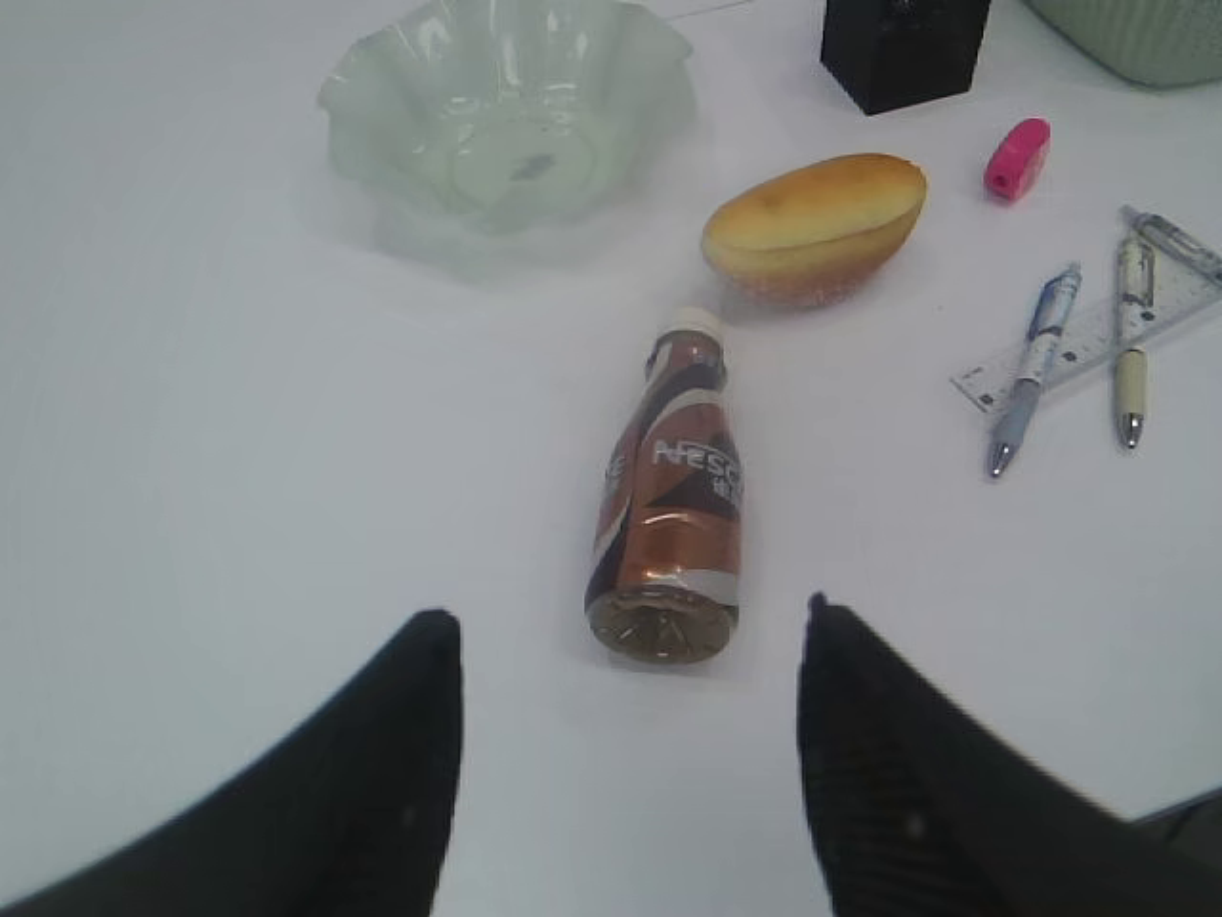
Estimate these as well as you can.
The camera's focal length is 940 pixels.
To grasp the bread, what opening width is needed? No need to be exact. Tell me briefly. Close to 7 centimetres.
Determine the length of the bread. No need to be exact. Tell me briefly. I'd guess 11 centimetres.
From this vantage point, how far off is the bread? No need to be exact. Tell me briefly. It's 44 centimetres away.
